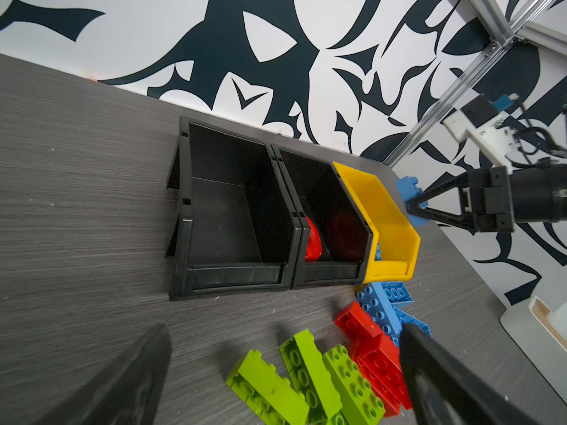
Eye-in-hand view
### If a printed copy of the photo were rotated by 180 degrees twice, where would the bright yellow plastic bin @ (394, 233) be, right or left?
right

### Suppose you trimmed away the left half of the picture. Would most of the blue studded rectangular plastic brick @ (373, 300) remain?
yes

